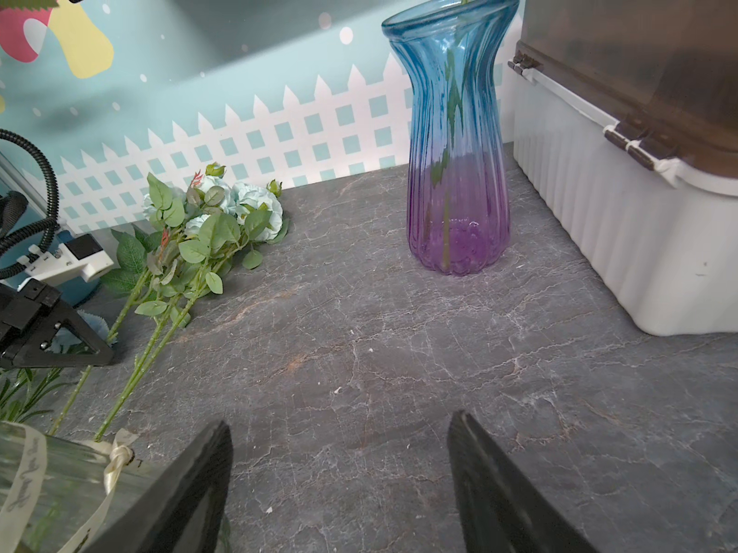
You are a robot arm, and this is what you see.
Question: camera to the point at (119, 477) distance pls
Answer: 14 centimetres.

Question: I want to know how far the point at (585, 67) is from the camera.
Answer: 28 centimetres.

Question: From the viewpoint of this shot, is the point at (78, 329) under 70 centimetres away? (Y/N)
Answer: Y.

